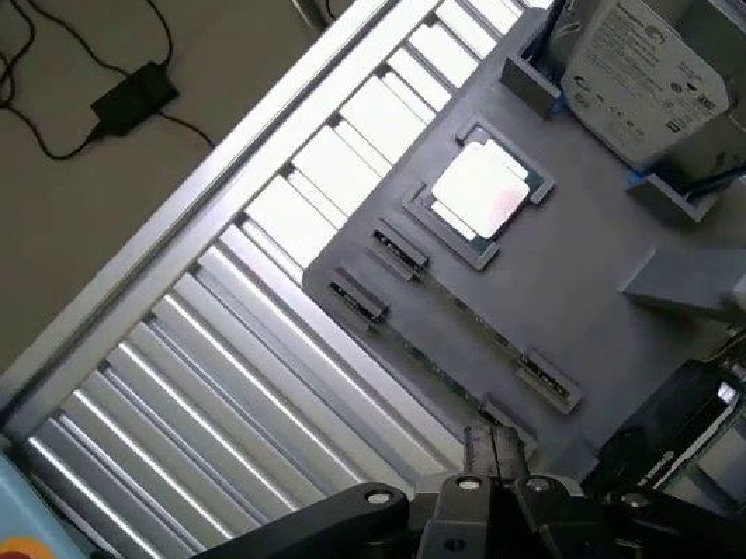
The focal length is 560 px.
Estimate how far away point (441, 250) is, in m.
0.31
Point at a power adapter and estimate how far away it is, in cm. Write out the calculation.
Position in the image: (145, 90)
Edge pixels: (99, 125), (167, 76)
Span in pixels = sqrt((167 - 99)^2 + (125 - 76)^2) = 84 px
Real span: about 18.2 cm
Depth = focal length * real span / span in pixels = 560 * 18.2 / 84 = 121.3 cm
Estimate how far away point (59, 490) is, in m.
0.33
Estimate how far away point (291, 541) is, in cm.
8.8
